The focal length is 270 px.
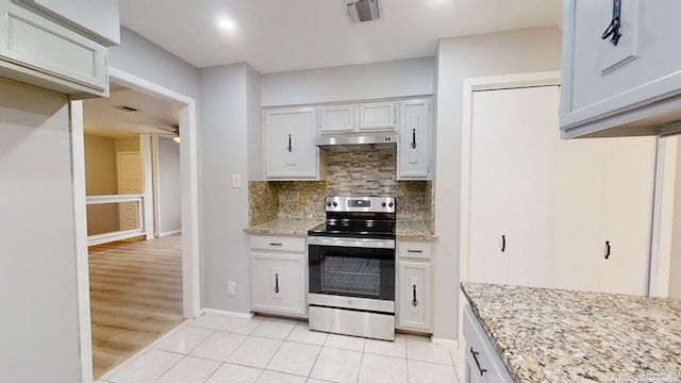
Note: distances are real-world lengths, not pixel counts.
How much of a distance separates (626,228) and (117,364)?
12.3ft

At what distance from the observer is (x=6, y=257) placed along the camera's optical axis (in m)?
1.18

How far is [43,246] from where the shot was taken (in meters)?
1.31

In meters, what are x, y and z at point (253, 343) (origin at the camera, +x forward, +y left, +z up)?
(2.21, 0.71, -1.23)

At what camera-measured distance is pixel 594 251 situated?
198cm

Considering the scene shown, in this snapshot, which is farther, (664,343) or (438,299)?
(438,299)

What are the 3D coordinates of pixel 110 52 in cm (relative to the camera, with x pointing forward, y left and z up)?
(183, 156, 94)

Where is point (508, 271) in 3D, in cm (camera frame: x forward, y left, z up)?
(208, -129, -62)

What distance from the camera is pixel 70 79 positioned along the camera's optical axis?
1099 mm

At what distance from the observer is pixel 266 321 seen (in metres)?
2.54

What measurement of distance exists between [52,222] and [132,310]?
6.14 feet

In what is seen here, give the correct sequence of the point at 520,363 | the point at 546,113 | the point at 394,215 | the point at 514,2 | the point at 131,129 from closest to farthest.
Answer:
the point at 520,363 < the point at 514,2 < the point at 546,113 < the point at 394,215 < the point at 131,129

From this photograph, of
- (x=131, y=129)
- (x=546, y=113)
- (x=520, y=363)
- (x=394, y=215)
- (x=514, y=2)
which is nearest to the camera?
(x=520, y=363)

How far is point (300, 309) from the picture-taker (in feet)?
8.02

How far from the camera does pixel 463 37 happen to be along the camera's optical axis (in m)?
2.07

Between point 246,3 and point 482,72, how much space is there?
1723mm

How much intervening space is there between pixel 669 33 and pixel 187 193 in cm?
289

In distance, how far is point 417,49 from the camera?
2268 millimetres

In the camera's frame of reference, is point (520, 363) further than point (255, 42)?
No

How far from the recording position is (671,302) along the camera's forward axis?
977 millimetres

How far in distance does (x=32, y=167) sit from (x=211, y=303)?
1.85 meters

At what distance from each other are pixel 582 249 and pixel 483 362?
5.70ft

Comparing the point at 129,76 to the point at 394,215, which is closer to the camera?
the point at 129,76
